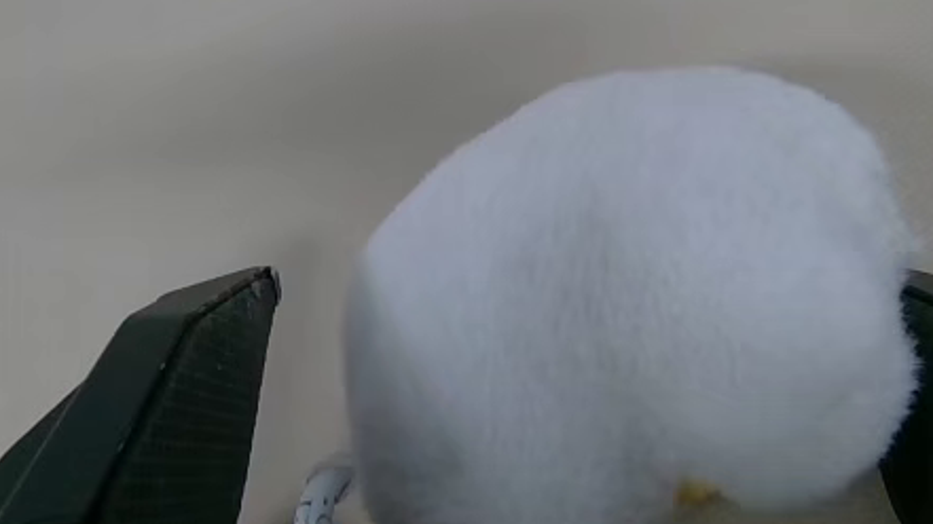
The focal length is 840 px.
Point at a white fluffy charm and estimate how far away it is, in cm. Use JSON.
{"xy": [629, 347], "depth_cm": 7.2}
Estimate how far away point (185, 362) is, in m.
0.07
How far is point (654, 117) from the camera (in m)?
0.08
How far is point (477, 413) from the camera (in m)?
0.07
